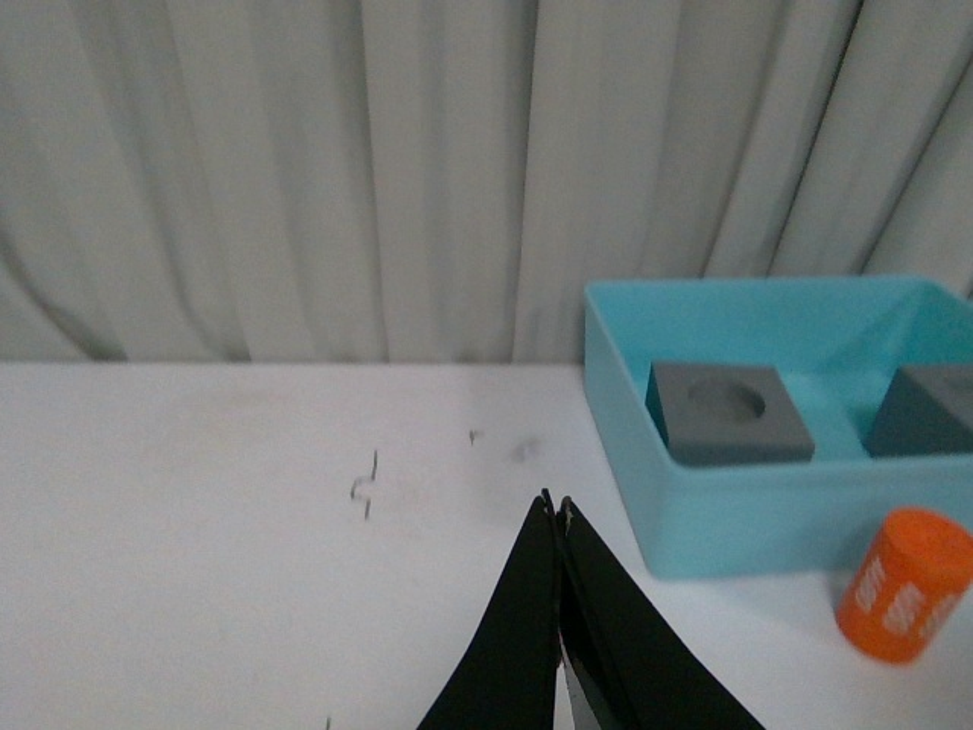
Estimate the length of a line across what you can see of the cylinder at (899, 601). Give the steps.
Real span ≈ 9.0 cm
Edge pixels: (869, 655), (947, 518)
Span in pixels = √((947 − 869)² + (655 − 518)²) = 158 px
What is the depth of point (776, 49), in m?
0.42
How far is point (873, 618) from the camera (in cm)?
33.3
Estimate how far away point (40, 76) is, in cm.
42.1
